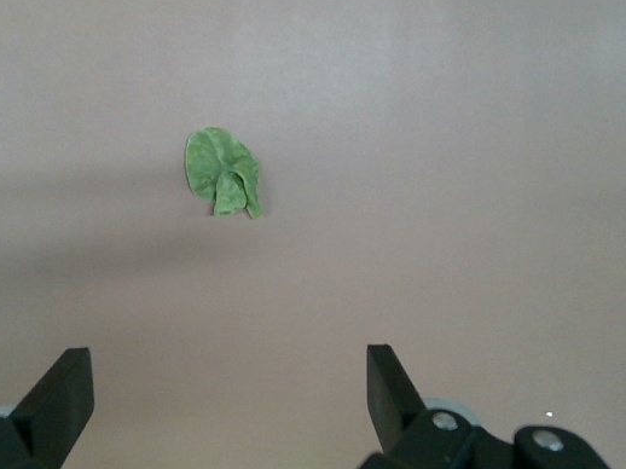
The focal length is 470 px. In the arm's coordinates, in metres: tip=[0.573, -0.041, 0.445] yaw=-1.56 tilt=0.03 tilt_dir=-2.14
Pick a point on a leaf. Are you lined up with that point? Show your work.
Leaf: at (222, 168)
Spot straight below the gripper: (240, 184)
Offset right in the picture: about -0.022 m
Offset up in the picture: about 0.019 m
Picture right, in the arm's axes = (cos(yaw), sin(yaw)) = (cos(-1.56), sin(-1.56)) = (0.011, -1.000)
Picture up, in the arm's axes = (-sin(yaw), cos(yaw)) = (1.000, 0.011)
Move = offset right * picture right + offset up * picture up = -0.022 * (0.011, -1.000) + 0.019 * (1.000, 0.011) = (0.019, 0.022) m
Target = tip + move = (0.573, -0.041) + (0.019, 0.022) = (0.592, -0.019) m
Length of the move = sqrt(0.019^2 + 0.022^2) = 0.029 m
Lined up (within 0.02 m)? 0.029 >= 0.02, so no
